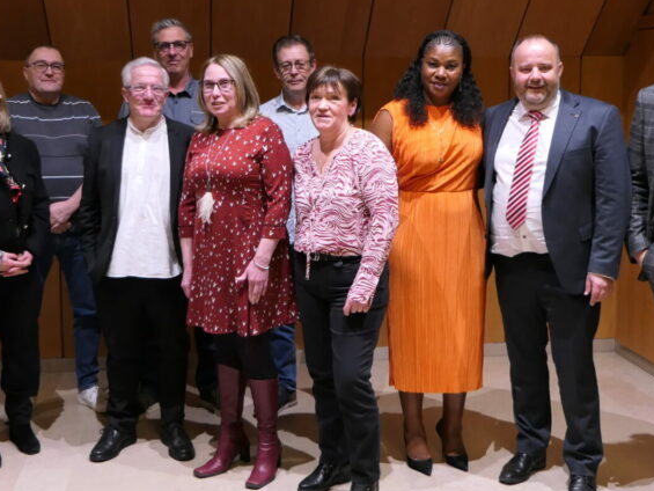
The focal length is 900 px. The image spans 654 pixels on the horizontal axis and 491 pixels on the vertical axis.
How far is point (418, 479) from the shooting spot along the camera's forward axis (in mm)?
3207

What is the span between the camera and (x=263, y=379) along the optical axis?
3076 millimetres

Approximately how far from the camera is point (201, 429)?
3.72 meters

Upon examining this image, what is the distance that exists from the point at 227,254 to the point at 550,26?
2.30 m

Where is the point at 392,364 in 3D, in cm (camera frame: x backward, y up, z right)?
(-328, -42, 23)

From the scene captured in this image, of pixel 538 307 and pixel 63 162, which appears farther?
pixel 63 162

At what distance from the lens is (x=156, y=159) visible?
10.3 ft

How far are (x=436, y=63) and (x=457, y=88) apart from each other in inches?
5.5

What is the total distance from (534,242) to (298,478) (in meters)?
1.15

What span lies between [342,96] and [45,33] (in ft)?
6.75

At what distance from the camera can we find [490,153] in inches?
120

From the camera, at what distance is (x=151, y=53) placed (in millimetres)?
4321

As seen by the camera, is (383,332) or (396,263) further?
(383,332)

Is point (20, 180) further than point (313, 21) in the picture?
No

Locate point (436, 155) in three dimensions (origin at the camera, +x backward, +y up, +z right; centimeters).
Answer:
(-305, 30, 37)

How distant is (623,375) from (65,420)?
2.62 m

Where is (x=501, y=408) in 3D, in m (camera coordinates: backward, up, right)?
(-3.98, -0.70, 0.75)

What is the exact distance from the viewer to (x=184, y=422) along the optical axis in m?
3.74

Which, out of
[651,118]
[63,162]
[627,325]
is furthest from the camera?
[627,325]

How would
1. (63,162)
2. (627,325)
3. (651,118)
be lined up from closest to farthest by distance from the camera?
1. (651,118)
2. (63,162)
3. (627,325)

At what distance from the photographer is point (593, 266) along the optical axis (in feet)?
9.47

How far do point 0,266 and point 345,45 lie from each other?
81.7 inches

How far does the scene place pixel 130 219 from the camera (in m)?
3.15
